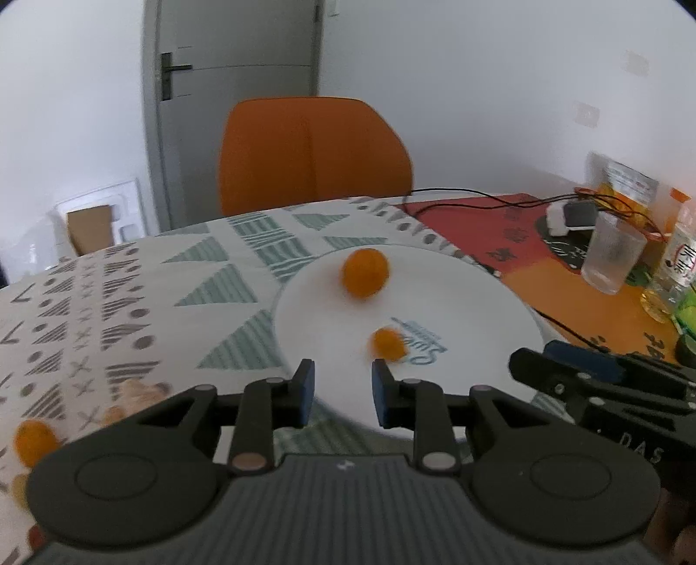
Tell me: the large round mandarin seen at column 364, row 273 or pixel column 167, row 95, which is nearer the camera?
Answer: the large round mandarin seen at column 364, row 273
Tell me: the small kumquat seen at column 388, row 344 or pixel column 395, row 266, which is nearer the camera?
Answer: the small kumquat seen at column 388, row 344
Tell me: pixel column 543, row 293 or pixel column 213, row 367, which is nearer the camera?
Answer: pixel column 213, row 367
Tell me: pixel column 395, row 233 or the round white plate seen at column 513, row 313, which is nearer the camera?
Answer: the round white plate seen at column 513, row 313
